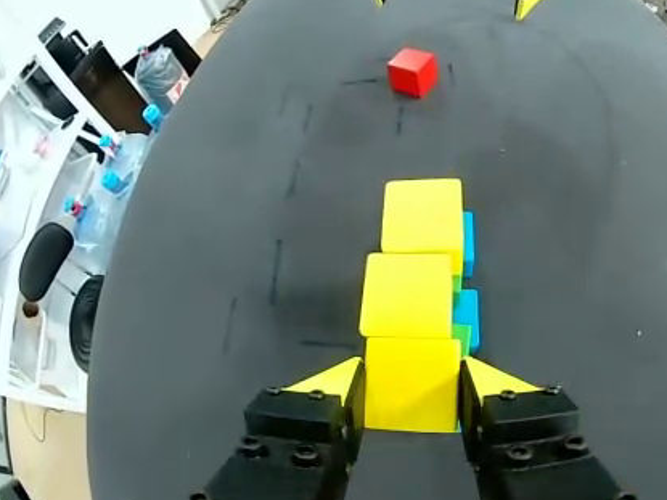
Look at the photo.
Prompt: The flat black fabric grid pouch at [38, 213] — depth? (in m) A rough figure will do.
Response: I don't see any flat black fabric grid pouch in this image.

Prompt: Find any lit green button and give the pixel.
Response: I don't see the lit green button anywhere in the frame.

